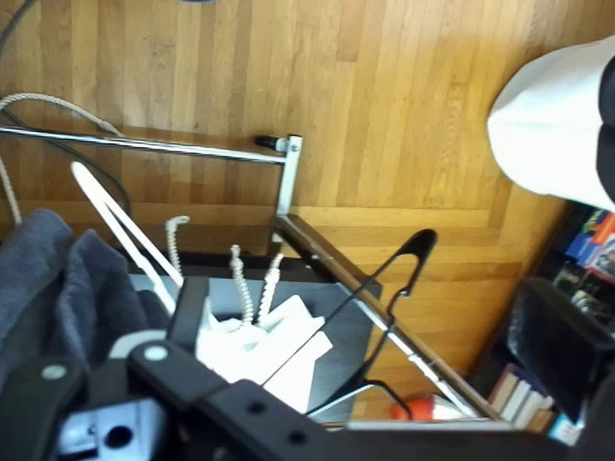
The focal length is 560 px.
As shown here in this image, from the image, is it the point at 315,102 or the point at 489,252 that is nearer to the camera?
the point at 315,102

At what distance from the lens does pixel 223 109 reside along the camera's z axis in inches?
48.56

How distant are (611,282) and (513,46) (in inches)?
26.23

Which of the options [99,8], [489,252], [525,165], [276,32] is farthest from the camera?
[489,252]

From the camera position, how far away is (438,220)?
150.4 cm

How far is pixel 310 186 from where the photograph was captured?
4.436 ft

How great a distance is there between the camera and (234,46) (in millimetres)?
1206

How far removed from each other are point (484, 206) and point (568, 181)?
0.26m

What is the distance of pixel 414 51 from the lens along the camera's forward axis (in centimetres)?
135.7

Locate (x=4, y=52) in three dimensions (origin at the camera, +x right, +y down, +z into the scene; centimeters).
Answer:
(-58.8, -34.6, 105.0)

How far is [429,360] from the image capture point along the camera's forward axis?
696 millimetres

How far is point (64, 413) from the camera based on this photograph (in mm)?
94

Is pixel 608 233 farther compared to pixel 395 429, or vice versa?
pixel 608 233

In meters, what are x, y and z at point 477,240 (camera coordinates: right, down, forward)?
(0.452, 0.026, 1.567)

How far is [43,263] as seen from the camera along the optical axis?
0.59 metres

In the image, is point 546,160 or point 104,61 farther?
point 546,160

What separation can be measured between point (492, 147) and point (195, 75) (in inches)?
30.62

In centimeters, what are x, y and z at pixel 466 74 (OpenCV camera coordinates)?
(38.2, -38.0, 142.0)

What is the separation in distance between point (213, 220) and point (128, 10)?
0.48 metres

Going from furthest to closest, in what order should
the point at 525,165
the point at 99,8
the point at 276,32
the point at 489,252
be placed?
the point at 489,252 → the point at 525,165 → the point at 276,32 → the point at 99,8

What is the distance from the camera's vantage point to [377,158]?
1.40 metres

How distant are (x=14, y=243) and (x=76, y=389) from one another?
1.913ft

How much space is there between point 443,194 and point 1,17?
3.555ft
